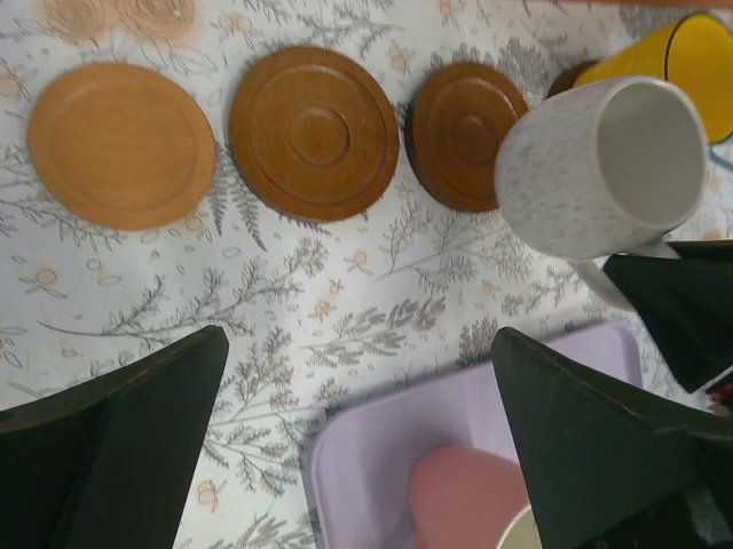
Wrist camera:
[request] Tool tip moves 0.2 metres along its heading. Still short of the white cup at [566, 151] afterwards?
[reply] no
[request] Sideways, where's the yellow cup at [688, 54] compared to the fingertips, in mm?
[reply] I need to move sideways to line up with the yellow cup at [688, 54], and the move is 242 millimetres right.
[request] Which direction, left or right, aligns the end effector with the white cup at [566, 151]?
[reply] For alignment with the white cup at [566, 151], the direction of travel is right.
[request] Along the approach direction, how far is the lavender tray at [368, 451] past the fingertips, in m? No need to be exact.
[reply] Ignoring sideways offset, the lavender tray at [368, 451] is ahead of the fingertips along the gripper's pointing direction by 0.02 metres.
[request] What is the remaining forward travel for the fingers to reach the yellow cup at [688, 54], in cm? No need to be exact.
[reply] The approach depth from the fingertips to the yellow cup at [688, 54] is about 26 centimetres.
